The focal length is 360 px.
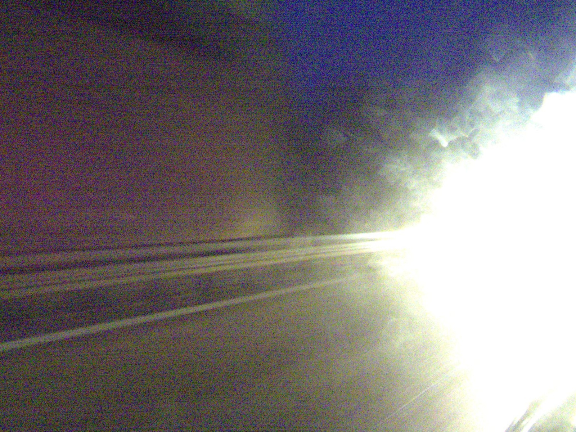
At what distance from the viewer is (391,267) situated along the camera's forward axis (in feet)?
32.7

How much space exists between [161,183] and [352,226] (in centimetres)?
832

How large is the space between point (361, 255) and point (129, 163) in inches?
338

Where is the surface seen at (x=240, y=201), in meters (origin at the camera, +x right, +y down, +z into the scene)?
(-1.06, -0.32, 7.93)

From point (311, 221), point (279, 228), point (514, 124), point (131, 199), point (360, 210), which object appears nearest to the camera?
point (131, 199)

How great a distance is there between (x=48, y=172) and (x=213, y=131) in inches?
127

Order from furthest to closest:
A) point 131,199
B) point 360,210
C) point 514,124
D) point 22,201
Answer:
point 514,124, point 360,210, point 131,199, point 22,201

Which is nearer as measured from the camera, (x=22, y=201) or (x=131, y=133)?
(x=22, y=201)

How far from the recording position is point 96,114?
19.1ft

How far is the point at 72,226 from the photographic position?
216 inches

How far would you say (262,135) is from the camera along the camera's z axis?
962cm

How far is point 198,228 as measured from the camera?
7149mm

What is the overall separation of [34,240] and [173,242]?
2.21 m

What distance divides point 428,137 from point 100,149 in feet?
71.3

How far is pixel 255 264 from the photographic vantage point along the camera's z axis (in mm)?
7574

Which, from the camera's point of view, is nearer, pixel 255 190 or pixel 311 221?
pixel 255 190

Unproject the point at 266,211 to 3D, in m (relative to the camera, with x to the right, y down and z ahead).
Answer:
(-0.59, -0.12, 9.78)

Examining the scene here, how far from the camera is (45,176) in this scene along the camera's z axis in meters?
5.25

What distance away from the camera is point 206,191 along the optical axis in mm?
7295

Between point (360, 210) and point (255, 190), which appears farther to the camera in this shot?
point (360, 210)

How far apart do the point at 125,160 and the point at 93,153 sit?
0.53 m

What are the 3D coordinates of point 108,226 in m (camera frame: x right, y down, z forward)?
(-3.07, 0.18, 5.89)

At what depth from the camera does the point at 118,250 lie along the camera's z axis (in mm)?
5675
